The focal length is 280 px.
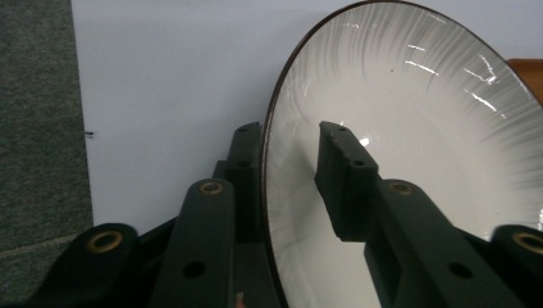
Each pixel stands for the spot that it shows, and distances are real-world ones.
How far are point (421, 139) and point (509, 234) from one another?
9.5cm

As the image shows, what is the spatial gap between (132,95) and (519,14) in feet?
1.082

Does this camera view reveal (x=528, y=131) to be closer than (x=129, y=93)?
No

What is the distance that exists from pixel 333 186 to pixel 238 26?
0.089 metres

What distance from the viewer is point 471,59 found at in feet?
0.492

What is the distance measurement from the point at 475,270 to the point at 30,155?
815mm

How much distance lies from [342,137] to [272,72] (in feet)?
0.188

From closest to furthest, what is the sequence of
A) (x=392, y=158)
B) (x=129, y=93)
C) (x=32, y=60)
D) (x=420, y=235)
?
(x=420, y=235) → (x=129, y=93) → (x=392, y=158) → (x=32, y=60)

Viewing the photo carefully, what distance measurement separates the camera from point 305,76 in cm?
11.1

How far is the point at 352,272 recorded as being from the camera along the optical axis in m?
0.112

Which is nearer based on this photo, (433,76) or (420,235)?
(420,235)

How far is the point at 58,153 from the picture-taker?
638mm

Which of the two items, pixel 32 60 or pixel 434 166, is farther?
pixel 32 60

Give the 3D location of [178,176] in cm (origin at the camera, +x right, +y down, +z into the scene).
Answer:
(-3.4, 0.8, 10.2)

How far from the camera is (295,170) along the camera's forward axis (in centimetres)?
10.9

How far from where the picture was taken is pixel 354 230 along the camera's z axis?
0.079m

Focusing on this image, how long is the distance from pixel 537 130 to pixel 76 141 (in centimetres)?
79.1

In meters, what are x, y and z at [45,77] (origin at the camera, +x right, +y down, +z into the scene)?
(-0.551, -0.186, 0.671)

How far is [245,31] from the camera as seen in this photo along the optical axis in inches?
5.10

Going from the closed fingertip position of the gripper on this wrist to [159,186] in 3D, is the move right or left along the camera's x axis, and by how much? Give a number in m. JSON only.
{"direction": "left", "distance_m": 0.045}

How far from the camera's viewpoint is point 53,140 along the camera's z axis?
64.1cm

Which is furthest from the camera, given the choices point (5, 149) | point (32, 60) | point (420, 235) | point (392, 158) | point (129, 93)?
point (32, 60)

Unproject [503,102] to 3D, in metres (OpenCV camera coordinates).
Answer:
(0.130, -0.029, 0.154)

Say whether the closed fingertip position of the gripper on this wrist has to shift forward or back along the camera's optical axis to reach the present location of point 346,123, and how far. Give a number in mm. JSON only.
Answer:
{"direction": "forward", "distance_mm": 21}

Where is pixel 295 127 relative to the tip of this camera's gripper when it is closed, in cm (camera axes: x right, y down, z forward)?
(0.5, -0.6, 0.5)

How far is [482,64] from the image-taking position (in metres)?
0.151

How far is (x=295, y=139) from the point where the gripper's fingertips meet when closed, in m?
0.007
